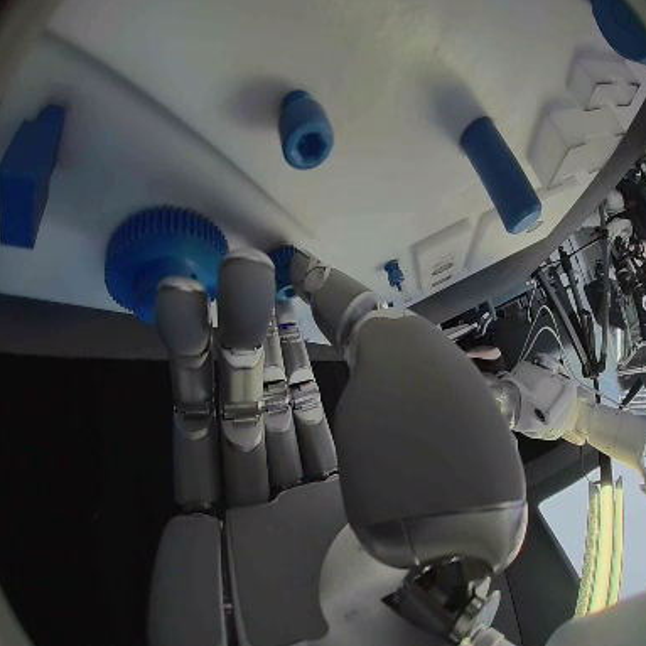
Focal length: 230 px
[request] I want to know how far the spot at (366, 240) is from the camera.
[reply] 141 mm
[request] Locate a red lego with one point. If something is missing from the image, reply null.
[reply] null
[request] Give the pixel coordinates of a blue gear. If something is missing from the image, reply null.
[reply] (166, 250)
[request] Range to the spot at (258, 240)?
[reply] 115 mm
